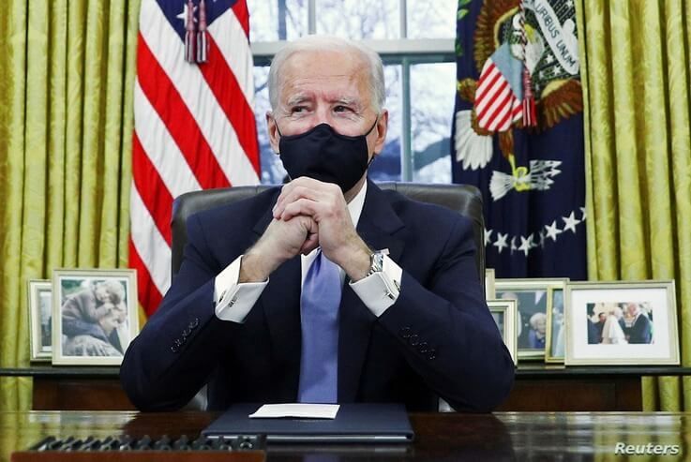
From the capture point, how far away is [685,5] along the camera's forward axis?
3275 millimetres

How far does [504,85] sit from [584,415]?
201 centimetres

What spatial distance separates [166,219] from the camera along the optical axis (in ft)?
11.1

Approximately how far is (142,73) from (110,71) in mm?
127

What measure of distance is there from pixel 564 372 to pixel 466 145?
977 millimetres

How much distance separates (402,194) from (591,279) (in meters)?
1.25

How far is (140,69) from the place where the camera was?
11.1ft

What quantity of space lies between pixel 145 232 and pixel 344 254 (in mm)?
1824

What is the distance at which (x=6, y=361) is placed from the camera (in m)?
3.35

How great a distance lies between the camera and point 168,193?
11.1 feet

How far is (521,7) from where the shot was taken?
334cm

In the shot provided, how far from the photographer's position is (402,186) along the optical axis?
7.61 ft

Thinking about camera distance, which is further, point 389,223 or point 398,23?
point 398,23

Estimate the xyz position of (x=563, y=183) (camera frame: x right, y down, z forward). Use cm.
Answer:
(77, -17, 332)

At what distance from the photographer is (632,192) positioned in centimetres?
322

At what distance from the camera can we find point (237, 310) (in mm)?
1664

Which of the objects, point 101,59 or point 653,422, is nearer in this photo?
point 653,422

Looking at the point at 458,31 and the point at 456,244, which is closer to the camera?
the point at 456,244

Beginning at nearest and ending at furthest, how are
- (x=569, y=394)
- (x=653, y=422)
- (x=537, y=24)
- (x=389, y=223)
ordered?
(x=653, y=422), (x=389, y=223), (x=569, y=394), (x=537, y=24)

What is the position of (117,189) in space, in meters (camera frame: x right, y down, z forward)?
(-0.83, -0.15, 3.43)

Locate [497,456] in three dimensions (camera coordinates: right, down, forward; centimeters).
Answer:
(18, 27, 110)

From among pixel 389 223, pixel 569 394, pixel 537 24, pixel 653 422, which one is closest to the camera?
pixel 653 422

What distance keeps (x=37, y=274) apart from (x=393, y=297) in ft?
6.87
